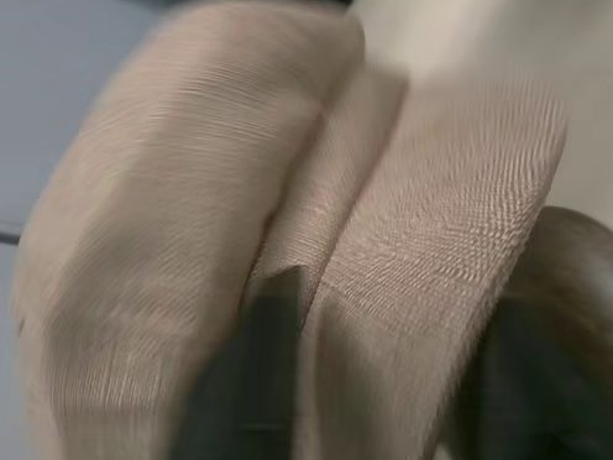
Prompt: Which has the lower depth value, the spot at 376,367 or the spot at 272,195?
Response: the spot at 376,367

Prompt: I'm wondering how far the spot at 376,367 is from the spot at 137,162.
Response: around 6.0 centimeters

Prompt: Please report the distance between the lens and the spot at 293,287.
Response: around 9.7 centimeters

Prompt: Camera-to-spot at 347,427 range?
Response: around 9.1 centimeters

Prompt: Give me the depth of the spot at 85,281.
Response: around 9.0 centimeters

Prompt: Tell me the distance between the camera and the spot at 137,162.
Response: around 9.6 centimeters

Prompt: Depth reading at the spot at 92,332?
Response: around 8.9 centimeters

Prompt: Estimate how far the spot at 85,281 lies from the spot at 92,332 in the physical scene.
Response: around 0.9 centimeters

